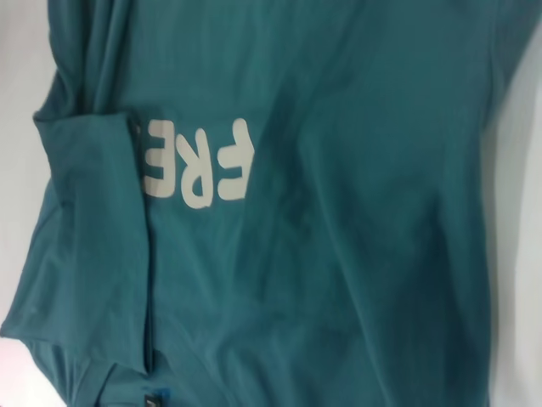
Given 0.52 m, is the surface at 429,223 nearer the camera than that? Write 1 for yes and 0 for no. -> 1
Between the surface at 212,325 and the surface at 400,108, which is further from where the shot was taken? -> The surface at 212,325.
hey which is further back, the surface at 298,260 or the surface at 109,349 -> The surface at 109,349.
Compute the depth of the surface at 283,163 in camera coordinates. -> Approx. 0.268 m.
Find out if the surface at 232,278 is farther than 0.12 m from the camera
Write 1 for yes and 0 for no. -> 1
what is distance between the surface at 109,349 and the surface at 232,278 -> Approx. 0.157 m.
